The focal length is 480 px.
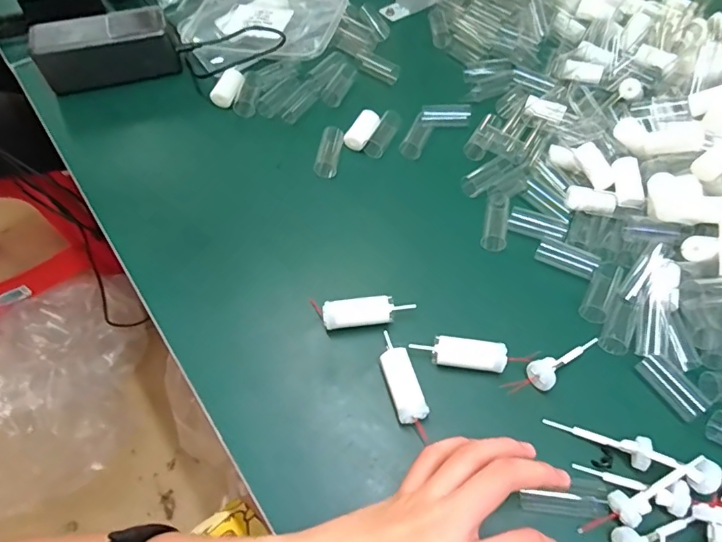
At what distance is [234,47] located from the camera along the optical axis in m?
0.550

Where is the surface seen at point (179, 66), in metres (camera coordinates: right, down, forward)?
(-0.198, -0.226, 0.551)

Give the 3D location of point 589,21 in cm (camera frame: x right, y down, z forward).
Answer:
(27.3, -29.7, 55.8)

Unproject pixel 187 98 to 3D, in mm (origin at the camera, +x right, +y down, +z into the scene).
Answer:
(-183, -183, 531)

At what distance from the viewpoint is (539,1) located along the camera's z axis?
0.569 metres

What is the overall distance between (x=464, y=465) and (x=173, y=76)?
50.7cm

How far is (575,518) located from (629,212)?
251 millimetres

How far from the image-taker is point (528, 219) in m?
0.412

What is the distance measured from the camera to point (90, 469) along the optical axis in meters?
0.897

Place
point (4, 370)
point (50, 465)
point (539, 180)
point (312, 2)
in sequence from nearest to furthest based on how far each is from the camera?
point (539, 180) < point (312, 2) < point (50, 465) < point (4, 370)

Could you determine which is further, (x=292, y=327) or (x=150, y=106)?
(x=150, y=106)

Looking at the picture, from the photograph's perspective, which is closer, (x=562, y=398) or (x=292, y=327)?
(x=562, y=398)

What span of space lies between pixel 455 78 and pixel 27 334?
104.1cm

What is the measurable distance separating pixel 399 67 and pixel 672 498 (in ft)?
1.559

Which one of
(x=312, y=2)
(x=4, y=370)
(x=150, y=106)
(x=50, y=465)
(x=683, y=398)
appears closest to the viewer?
(x=683, y=398)

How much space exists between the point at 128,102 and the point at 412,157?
1.030ft

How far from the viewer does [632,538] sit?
0.273 meters

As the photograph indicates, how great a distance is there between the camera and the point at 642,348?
0.341 m

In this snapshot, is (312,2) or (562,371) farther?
(312,2)

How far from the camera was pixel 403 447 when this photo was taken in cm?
32.1

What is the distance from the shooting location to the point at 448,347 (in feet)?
1.122

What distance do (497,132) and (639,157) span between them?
0.132 meters

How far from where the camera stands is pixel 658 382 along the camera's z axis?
1.092 feet
